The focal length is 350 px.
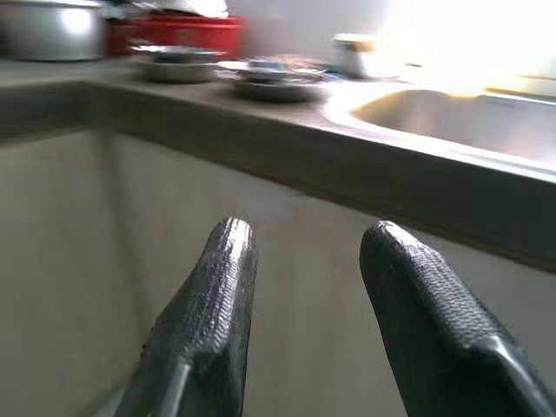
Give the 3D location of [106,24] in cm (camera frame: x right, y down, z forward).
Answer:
(-44.1, -46.3, 90.4)

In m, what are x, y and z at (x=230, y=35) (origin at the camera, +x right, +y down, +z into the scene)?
(-0.120, -0.431, 0.893)

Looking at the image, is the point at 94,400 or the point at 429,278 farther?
the point at 94,400

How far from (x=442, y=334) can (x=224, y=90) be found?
536mm

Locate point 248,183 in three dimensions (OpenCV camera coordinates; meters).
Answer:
(-0.041, -0.030, 0.497)

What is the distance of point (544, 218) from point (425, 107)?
0.50m

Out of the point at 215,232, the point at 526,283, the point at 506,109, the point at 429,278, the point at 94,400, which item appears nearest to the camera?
the point at 429,278

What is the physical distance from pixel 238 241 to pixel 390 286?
0.121 feet

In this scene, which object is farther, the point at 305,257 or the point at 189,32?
the point at 189,32

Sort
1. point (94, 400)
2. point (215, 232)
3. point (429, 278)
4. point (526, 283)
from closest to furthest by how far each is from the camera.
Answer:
1. point (429, 278)
2. point (215, 232)
3. point (526, 283)
4. point (94, 400)

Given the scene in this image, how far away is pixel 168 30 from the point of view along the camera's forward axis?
838mm

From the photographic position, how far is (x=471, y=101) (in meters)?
0.73

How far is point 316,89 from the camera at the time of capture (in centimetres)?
50.3

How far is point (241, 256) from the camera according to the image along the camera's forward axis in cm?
7.9

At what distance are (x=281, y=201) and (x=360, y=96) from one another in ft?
0.80

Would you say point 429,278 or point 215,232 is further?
point 215,232

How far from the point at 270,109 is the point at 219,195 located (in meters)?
0.16

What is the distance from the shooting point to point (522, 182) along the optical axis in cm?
30.4

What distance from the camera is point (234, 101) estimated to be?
0.48 m

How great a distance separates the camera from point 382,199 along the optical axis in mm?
382

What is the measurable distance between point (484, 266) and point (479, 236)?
4.0cm

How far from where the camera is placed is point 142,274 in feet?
2.69

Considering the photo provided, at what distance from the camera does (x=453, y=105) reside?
750 millimetres
